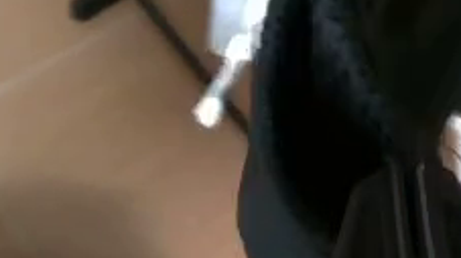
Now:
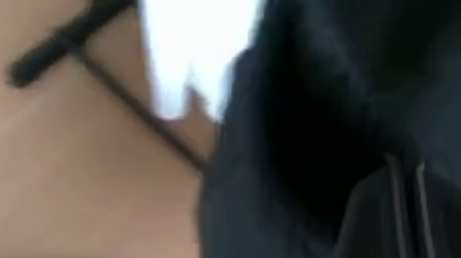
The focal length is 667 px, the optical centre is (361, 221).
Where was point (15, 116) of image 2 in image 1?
[71, 48]
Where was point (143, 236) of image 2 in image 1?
[176, 179]
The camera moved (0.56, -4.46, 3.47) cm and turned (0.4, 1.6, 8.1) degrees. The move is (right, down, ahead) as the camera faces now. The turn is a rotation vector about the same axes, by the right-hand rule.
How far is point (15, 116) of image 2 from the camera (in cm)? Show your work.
In image 1: (71, 48)
Lens distortion: small
With the camera's turn undone = (71, 48) rotated by (-0.4, -1.6, -8.1) degrees = (28, 95)
Disparity in y = 95 − 116 = -21 px
Pixels from centre = 95 − 221 = -126 px
Depth = (focal length × move down − pixels from centre × move ahead) ÷ disparity = (667 × (-4.46) − (-126) × 3.47) ÷ (-21) = (-2974.82 − (-437.22)) ÷ (-21) = -2537.6 ÷ (-21) = 120.8 cm
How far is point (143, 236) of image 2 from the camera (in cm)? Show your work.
In image 1: (176, 179)
Lens distortion: small
With the camera's turn undone = (176, 179) rotated by (-0.4, -1.6, -8.1) degrees = (152, 211)
Disparity in y = 211 − 236 = -25 px
Pixels from centre = 211 − 221 = -10 px
Depth = (focal length × move down − pixels from centre × move ahead) ÷ disparity = (667 × (-4.46) − (-10) × 3.47) ÷ (-25) = (-2974.82 − (-34.7)) ÷ (-25) = -2940.12 ÷ (-25) = 117.6 cm
